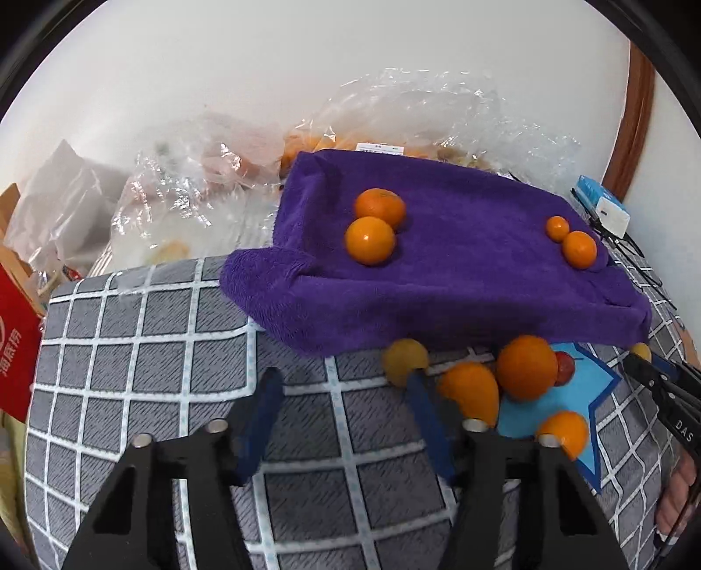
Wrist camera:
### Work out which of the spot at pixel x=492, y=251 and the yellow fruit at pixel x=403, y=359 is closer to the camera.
the yellow fruit at pixel x=403, y=359

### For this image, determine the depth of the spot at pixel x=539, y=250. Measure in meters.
0.222m

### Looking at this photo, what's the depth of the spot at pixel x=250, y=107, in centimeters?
30.1cm

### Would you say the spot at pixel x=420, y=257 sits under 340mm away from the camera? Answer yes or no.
yes

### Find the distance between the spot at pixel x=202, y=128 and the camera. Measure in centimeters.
20.9cm

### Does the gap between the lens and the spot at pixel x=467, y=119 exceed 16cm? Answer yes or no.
yes

